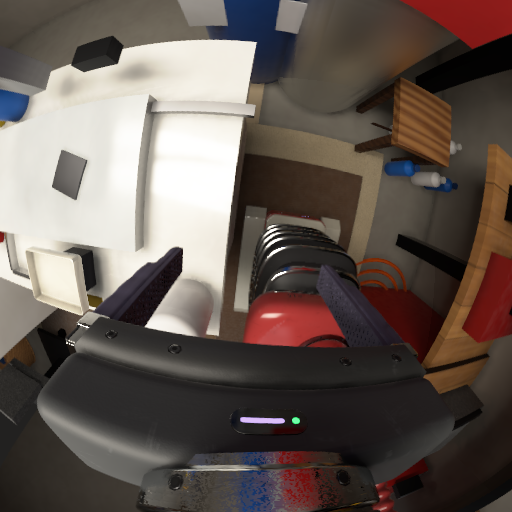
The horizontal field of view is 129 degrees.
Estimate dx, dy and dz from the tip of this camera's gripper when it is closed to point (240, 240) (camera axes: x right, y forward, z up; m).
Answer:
(-0.083, 1.063, 0.098)

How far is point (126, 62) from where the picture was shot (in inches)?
12.36

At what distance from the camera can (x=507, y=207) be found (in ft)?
1.383

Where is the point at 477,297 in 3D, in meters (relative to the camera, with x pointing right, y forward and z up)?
(0.775, 0.520, -0.145)

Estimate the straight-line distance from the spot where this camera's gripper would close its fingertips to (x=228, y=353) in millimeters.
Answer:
140

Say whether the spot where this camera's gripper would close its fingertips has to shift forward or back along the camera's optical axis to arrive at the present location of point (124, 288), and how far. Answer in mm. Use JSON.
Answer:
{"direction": "back", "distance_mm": 93}

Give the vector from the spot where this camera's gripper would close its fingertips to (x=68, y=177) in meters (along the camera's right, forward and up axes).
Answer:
(-0.394, 0.141, 0.178)

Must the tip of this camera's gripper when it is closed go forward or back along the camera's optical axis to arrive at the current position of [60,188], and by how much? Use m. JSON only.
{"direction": "forward", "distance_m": 0.146}

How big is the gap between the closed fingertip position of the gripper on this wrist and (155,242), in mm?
317

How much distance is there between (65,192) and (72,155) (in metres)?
0.081

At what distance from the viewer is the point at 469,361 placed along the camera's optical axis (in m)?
0.618

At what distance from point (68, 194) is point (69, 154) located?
8.7 cm

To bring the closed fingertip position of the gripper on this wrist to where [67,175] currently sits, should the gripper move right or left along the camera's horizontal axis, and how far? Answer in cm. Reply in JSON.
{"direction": "left", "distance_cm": 39.7}

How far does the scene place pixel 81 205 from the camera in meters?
0.375

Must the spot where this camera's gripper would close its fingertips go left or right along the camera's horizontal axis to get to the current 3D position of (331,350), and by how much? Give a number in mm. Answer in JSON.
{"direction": "right", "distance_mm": 32}

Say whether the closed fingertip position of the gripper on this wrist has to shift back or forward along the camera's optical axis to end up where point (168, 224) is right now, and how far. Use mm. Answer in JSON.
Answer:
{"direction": "forward", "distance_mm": 226}

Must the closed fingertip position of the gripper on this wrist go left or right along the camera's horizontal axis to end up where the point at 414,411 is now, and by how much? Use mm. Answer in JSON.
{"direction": "right", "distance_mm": 52}

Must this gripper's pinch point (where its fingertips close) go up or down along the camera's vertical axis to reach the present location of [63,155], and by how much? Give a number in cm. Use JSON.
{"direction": "up", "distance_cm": 22.7}

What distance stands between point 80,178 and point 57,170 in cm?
8.2

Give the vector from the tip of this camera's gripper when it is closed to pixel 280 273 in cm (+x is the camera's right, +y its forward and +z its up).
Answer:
(7.4, 43.9, -3.8)
